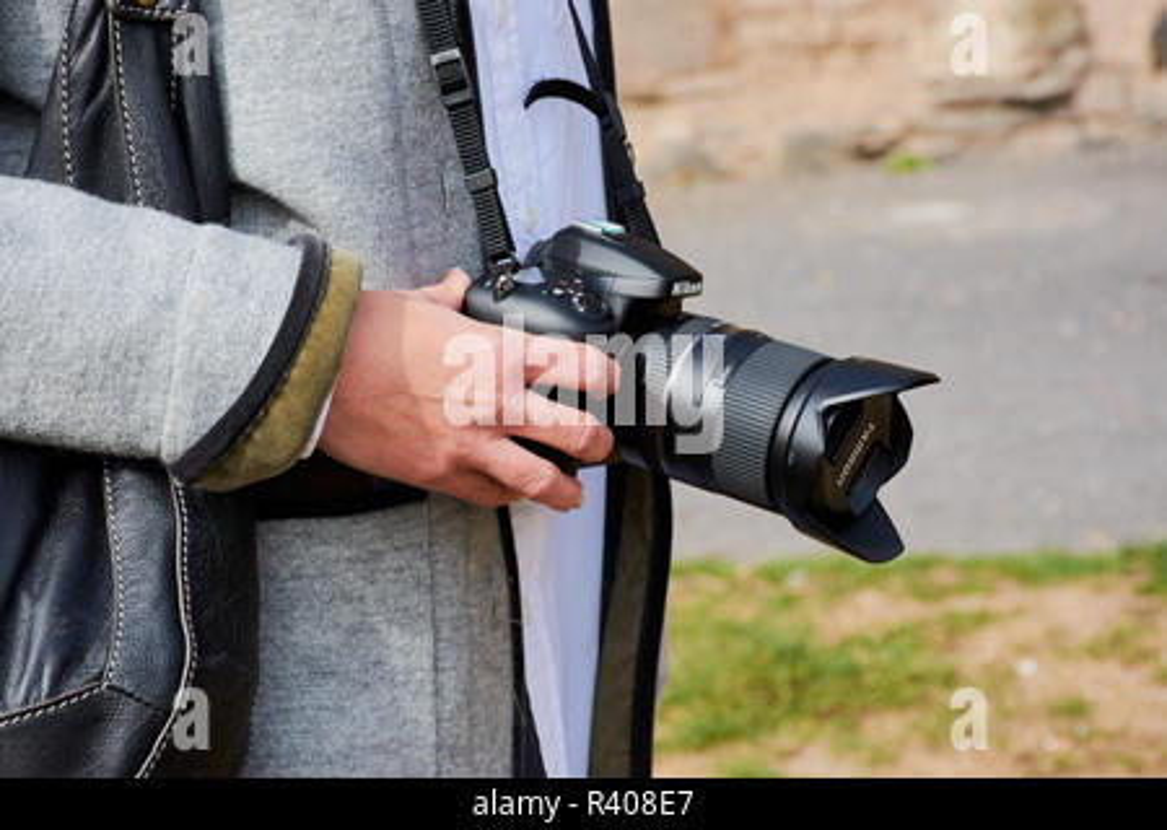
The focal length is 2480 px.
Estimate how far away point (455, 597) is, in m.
1.201
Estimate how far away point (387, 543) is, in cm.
118.5
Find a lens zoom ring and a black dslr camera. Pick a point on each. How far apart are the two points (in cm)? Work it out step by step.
Lens zoom ring: at (758, 416), depth ≈ 113.3 cm
Black dslr camera: at (719, 390), depth ≈ 114.6 cm
Gap across the image ≈ 2.1 cm
Depth gap = 114.6 - 113.3 = 1.3 cm
Total distance = sqrt(gap across the image^2 + depth gap^2) = sqrt(2.1^2 + 1.3^2) = 2.5 cm
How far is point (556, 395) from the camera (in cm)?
114.1
